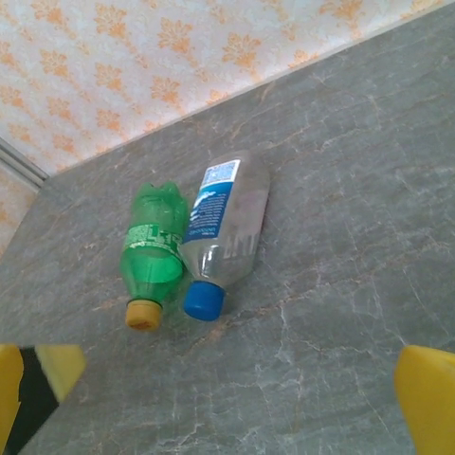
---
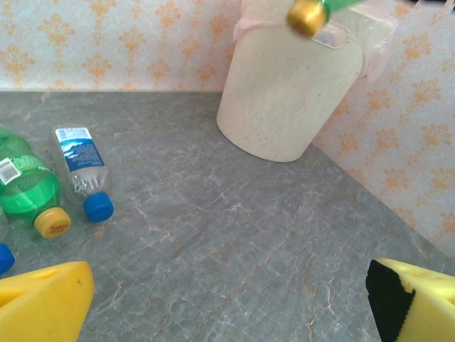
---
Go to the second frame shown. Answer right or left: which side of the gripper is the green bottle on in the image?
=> left
